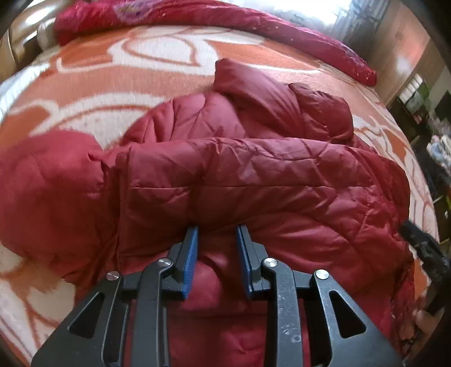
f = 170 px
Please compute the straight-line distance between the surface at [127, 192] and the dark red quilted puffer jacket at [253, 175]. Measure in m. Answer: Close to 0.075 m.
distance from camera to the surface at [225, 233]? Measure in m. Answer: Maybe 0.109 m.
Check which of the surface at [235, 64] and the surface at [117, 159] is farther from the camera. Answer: Looks like the surface at [235, 64].
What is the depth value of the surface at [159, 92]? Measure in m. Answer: Close to 0.235 m.
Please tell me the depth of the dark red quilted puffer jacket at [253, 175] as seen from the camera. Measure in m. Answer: It's 0.103 m away.
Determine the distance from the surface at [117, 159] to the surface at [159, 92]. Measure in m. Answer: I get 0.193 m.
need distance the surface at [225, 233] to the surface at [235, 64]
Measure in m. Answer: 0.231 m
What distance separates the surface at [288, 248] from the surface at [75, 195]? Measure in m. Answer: Best guess: 0.138 m.
